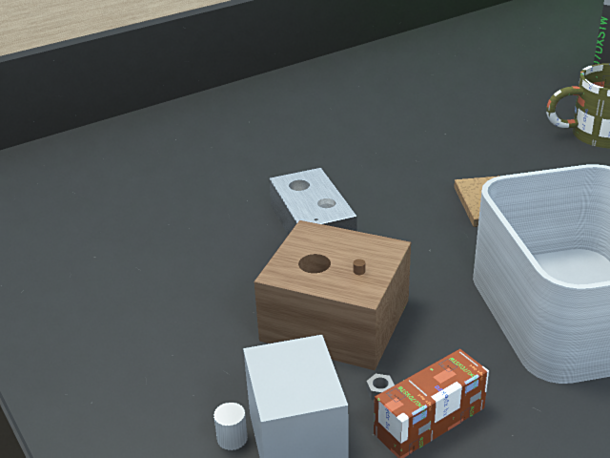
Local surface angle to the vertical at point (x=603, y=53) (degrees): 0
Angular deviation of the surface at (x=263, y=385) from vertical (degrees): 90
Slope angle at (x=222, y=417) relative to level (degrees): 1
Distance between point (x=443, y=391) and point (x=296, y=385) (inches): 4
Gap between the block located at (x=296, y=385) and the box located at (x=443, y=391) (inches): 1
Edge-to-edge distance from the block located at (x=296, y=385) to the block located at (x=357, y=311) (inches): 2
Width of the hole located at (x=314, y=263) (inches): 1
